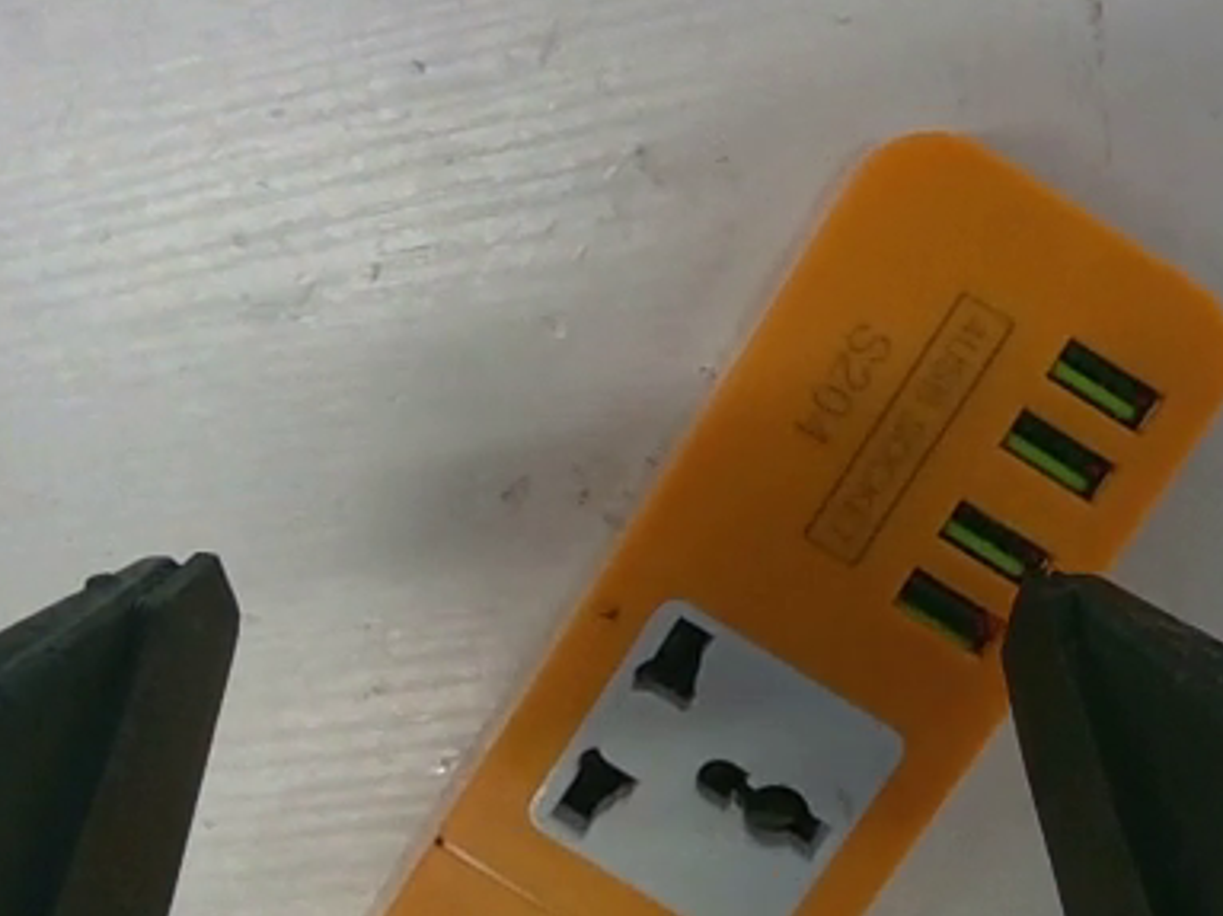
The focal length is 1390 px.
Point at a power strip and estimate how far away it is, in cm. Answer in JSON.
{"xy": [965, 400], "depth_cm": 15.6}
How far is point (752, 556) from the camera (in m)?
0.16
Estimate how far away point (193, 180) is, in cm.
18.7
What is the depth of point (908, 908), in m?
0.20
